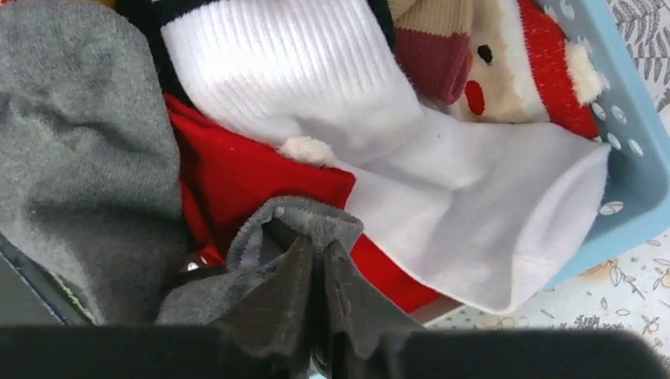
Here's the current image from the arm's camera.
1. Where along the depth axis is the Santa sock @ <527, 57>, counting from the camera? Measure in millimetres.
184 millimetres
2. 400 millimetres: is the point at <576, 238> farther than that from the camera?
no
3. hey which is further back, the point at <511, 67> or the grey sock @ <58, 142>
the point at <511, 67>
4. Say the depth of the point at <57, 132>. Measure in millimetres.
149 millimetres
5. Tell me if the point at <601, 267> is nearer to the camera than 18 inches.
yes
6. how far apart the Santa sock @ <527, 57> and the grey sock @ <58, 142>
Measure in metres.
0.17 metres
